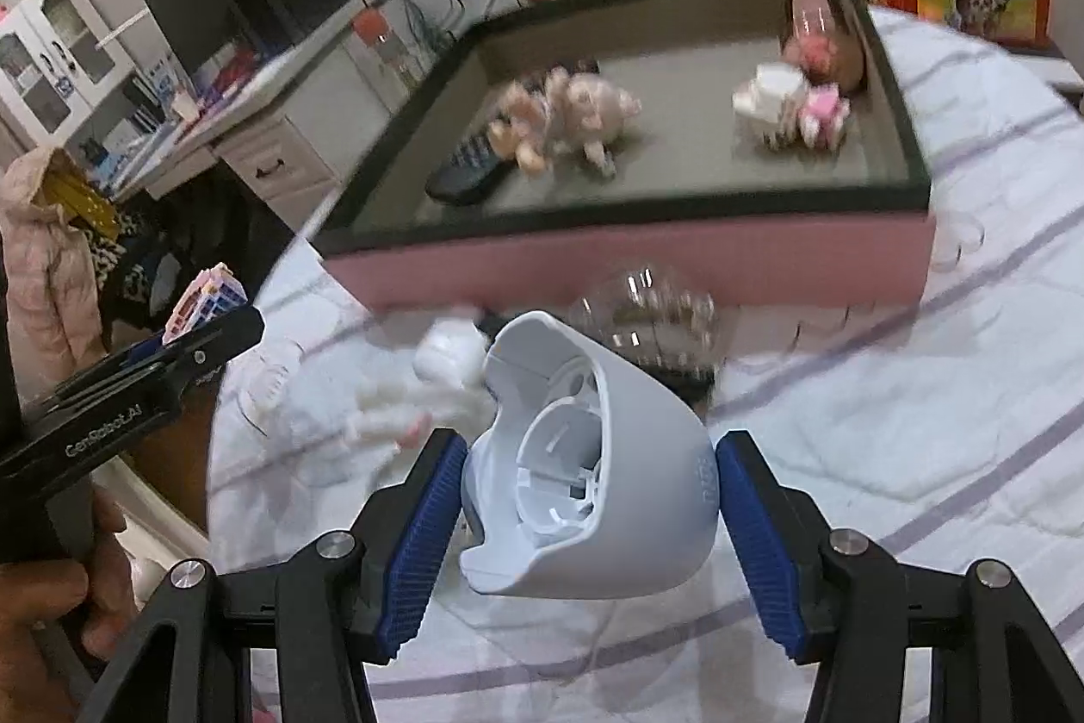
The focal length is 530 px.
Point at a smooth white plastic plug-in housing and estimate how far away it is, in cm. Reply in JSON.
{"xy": [633, 529], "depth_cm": 8.4}
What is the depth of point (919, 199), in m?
0.14
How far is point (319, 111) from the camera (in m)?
0.97
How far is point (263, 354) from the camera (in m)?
0.30
